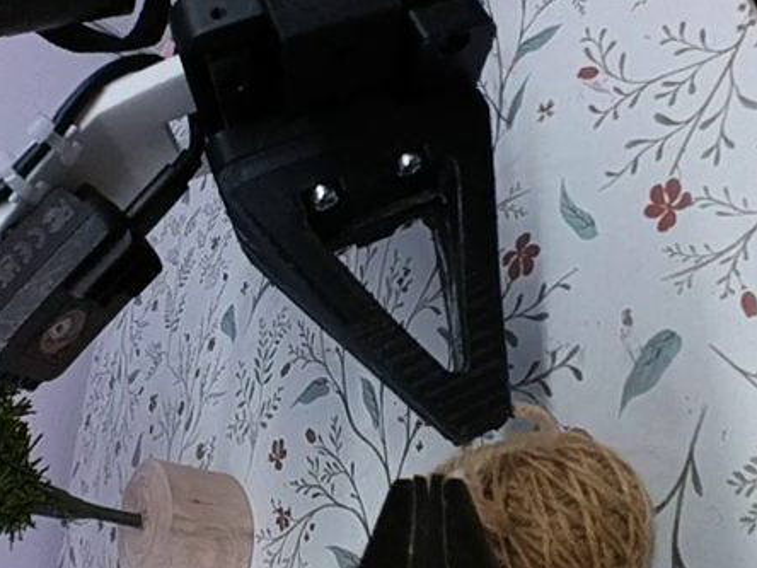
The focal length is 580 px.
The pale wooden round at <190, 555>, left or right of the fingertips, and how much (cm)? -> left 11.7
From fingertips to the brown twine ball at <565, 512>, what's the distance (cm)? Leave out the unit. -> 5.0
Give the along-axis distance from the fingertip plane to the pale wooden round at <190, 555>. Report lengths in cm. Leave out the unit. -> 7.7
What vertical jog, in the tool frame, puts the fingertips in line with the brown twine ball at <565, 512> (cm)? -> down 3.2
